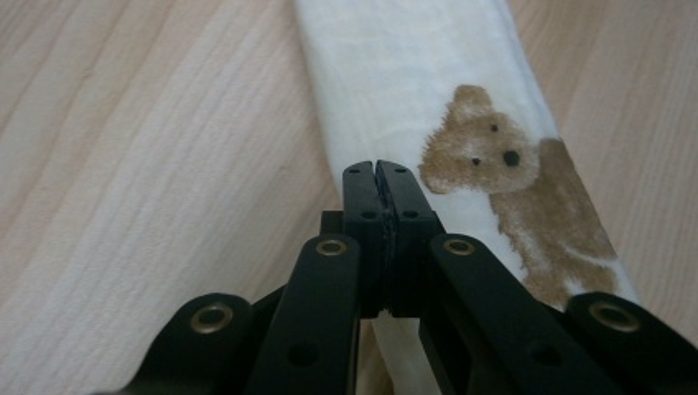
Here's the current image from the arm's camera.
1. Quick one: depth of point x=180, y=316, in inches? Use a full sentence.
Seen from the camera, point x=180, y=316 lies at a depth of 2.4in.
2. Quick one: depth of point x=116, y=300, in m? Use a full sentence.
From the viewpoint of this photo, point x=116, y=300 is 0.103m away.
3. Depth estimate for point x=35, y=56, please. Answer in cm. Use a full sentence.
Point x=35, y=56 lies at roughly 12.1cm from the camera.
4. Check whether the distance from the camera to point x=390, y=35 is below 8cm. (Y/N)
N
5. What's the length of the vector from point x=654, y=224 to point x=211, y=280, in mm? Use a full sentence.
The real-world distance between point x=654, y=224 and point x=211, y=280 is approximately 146mm.
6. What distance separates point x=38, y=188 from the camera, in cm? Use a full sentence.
Looking through the camera, point x=38, y=188 is about 11.0cm away.
